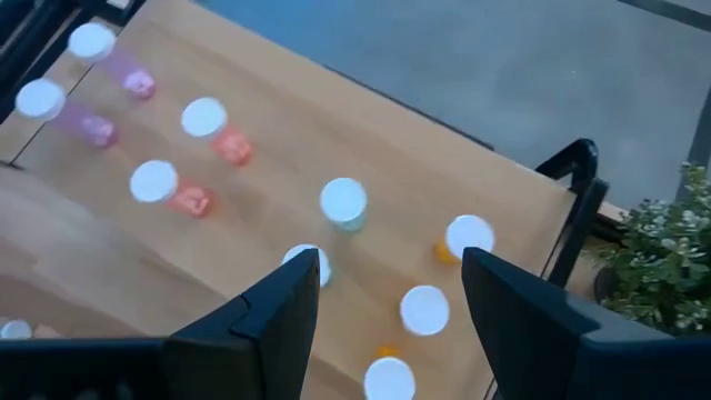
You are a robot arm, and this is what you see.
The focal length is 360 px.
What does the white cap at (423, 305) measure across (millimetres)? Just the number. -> 27
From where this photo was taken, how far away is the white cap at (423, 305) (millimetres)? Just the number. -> 198
